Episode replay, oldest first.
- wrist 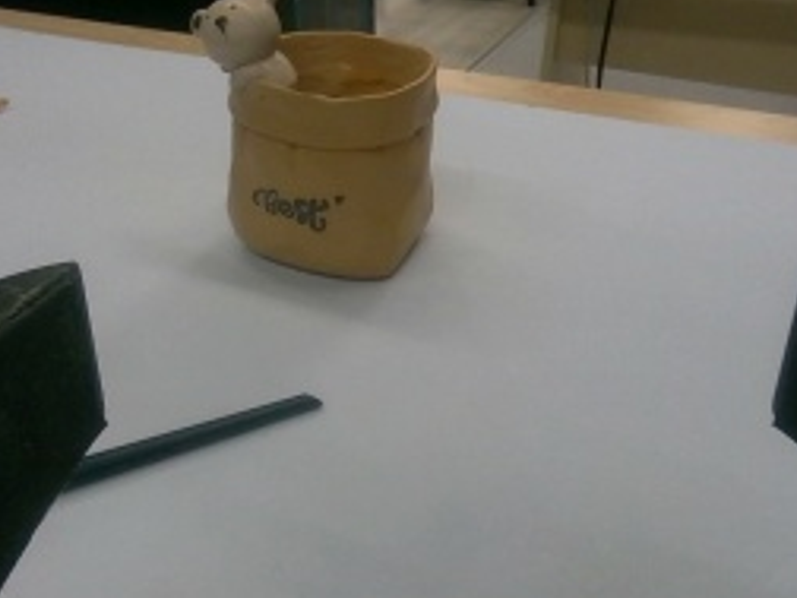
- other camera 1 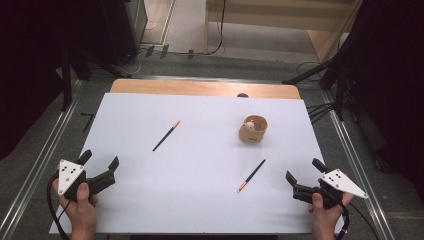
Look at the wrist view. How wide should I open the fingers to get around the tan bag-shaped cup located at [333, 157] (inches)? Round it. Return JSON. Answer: {"estimate_in": 3}
